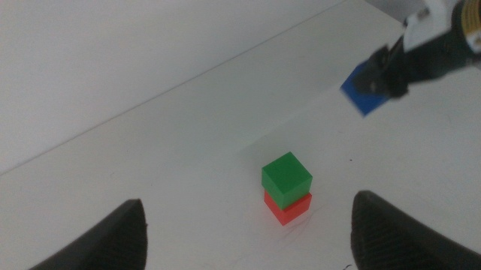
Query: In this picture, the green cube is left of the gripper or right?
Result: right
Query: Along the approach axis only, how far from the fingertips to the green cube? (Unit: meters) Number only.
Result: 0.297
